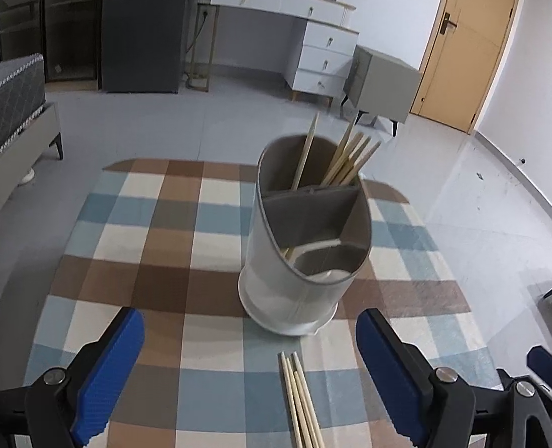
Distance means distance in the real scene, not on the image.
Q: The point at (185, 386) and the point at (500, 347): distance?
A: Around 41 in.
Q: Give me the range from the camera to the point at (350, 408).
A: 11 in or so.
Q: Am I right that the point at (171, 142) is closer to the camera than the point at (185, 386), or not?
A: No.
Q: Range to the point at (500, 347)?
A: I'd say 31 in.
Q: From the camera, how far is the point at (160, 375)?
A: 10 in or so.
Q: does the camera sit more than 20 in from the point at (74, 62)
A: Yes.
